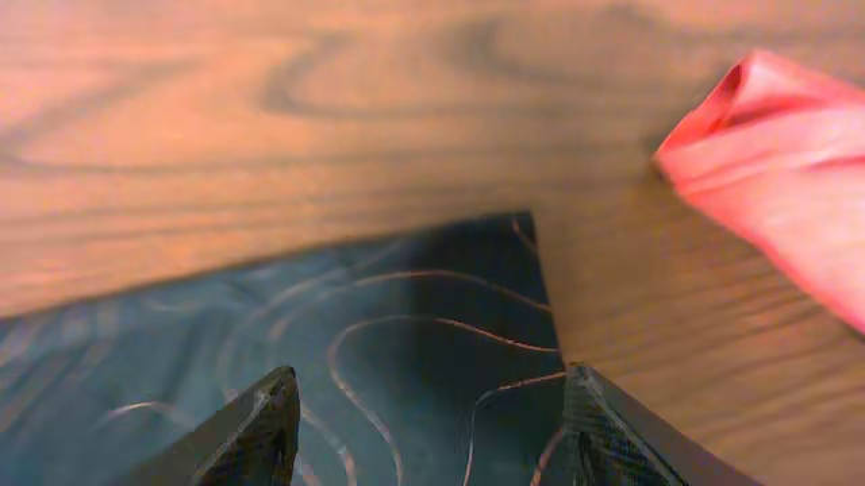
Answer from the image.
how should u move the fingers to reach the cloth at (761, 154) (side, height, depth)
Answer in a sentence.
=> In the tool frame, the cloth at (761, 154) is offset from the fingertips by 11.4 centimeters to the right, 3.6 centimeters up and 7.7 centimeters forward.
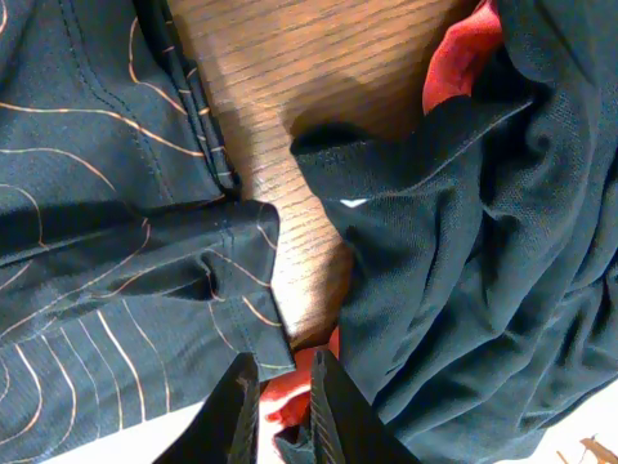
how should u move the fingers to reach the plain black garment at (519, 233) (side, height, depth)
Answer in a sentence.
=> In the tool frame, the plain black garment at (519, 233) is offset from the fingertips by 8.7 centimeters to the right, 0.7 centimeters up and 6.7 centimeters forward.
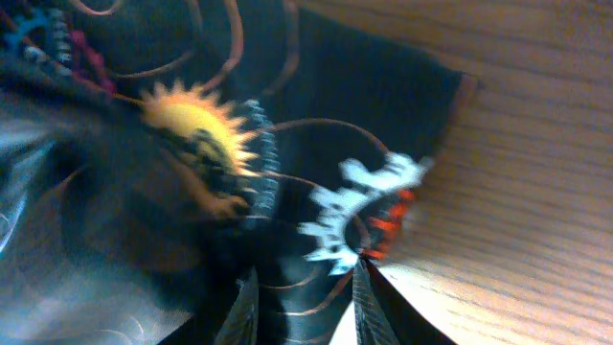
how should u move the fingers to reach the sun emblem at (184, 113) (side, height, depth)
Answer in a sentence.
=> In the tool frame, the sun emblem at (184, 113) is offset from the fingertips by 3.5 centimeters to the left, 4.9 centimeters up and 1.8 centimeters forward.
